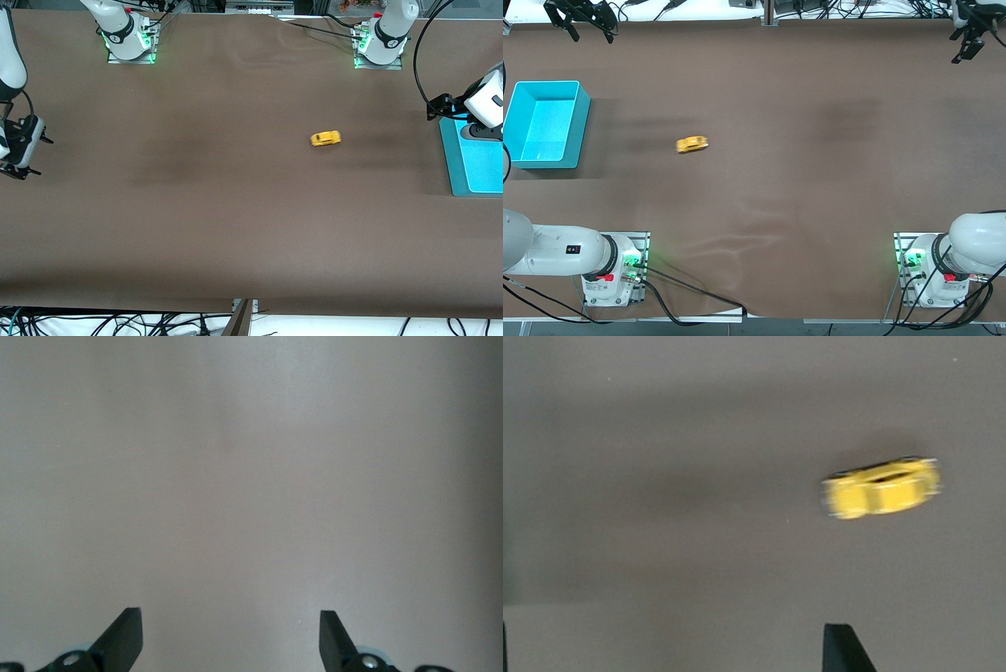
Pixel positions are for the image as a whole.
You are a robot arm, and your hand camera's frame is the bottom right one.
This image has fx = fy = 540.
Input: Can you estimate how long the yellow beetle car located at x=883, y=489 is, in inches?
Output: 4.7 in, roughly.
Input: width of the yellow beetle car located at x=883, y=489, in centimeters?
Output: 4.8 cm or so.
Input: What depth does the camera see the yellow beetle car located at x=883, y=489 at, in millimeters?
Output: About 527 mm.
